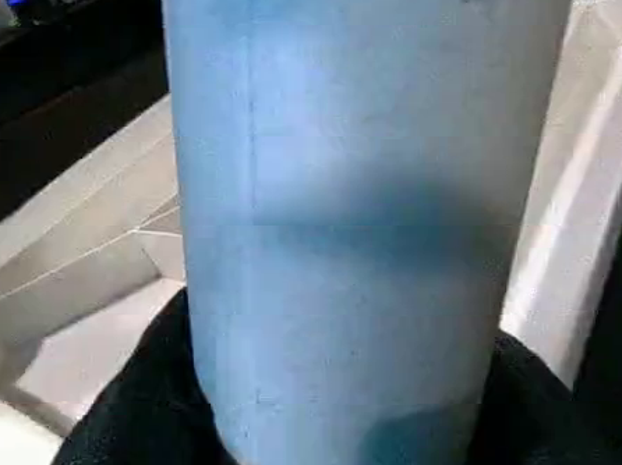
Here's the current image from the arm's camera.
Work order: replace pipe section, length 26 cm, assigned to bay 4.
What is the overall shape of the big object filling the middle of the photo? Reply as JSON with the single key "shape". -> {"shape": "cylinder"}
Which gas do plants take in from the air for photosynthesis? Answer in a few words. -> Carbon dioxide
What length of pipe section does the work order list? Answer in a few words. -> 26 cm
Say the depth of the spot at pixel [353, 215]. [centimetres] -> about 5 cm
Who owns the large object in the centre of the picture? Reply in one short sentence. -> The photo can't show who owns it, so I can't tell.
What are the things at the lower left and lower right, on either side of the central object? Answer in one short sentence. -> They are black shapes that look like the gripper's fingers, though blurry detail makes it hard to be sure.
Find the distance between the spot at pixel [91, 450] and the camera. [centimetres] -> about 6 cm
